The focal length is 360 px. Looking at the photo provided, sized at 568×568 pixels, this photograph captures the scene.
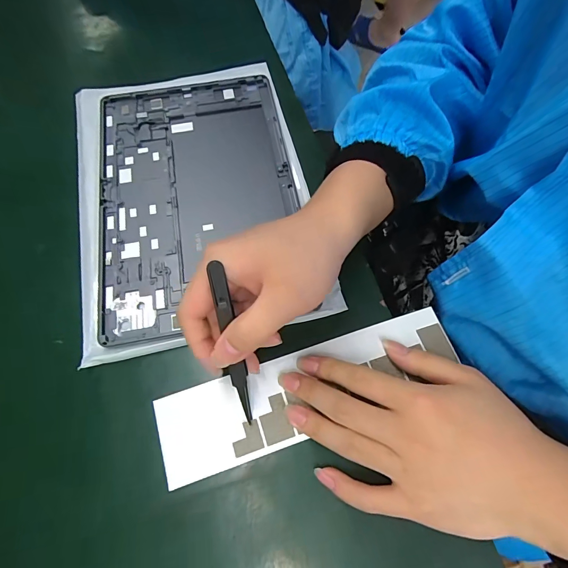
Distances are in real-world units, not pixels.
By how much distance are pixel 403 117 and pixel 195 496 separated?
11.75 inches

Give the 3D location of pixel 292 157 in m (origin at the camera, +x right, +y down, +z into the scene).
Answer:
(0.007, -0.115, 0.327)

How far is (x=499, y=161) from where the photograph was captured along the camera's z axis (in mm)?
219

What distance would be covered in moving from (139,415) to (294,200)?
0.679 ft

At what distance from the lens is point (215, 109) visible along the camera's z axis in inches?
14.09

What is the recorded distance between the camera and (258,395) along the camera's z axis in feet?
0.833

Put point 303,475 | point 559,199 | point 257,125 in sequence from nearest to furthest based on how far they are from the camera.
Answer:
point 559,199
point 303,475
point 257,125

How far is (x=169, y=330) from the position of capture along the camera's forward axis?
26.9 centimetres

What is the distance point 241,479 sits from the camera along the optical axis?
0.234 meters

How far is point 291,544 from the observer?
0.222 m

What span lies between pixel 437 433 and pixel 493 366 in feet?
0.359

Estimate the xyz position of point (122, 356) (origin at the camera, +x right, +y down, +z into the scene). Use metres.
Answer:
(-0.116, 0.053, 0.261)

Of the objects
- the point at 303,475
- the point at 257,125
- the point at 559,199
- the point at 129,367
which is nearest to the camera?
the point at 559,199

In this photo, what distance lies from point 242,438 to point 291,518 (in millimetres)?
57

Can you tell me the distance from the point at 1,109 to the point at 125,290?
0.267m

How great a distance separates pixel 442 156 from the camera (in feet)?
0.877

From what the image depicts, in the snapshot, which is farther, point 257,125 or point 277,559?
point 257,125

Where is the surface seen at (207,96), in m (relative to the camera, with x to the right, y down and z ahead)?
(-0.076, -0.187, 0.361)

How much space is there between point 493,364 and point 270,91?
322 millimetres

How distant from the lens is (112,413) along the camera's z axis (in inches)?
9.92

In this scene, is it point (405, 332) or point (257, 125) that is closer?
point (405, 332)

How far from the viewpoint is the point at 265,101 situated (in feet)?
1.178

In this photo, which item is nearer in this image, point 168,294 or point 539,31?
point 539,31
